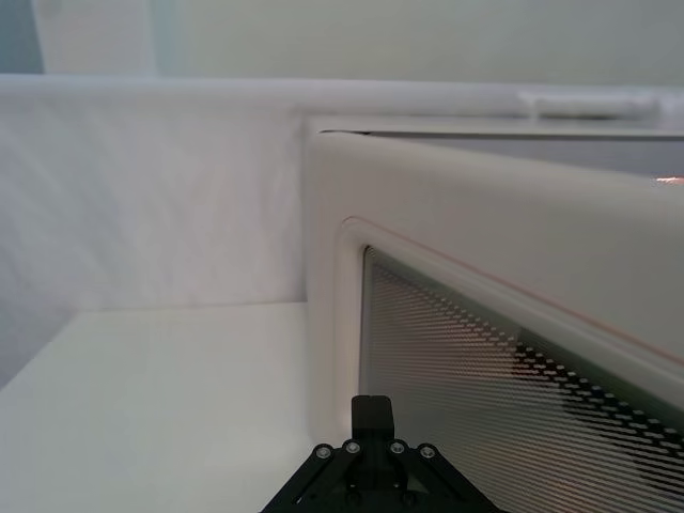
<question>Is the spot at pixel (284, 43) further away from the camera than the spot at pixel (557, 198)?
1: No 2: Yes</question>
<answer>2</answer>
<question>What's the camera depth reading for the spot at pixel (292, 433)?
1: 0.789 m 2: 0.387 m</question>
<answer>2</answer>
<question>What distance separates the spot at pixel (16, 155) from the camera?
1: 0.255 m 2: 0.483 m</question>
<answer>2</answer>
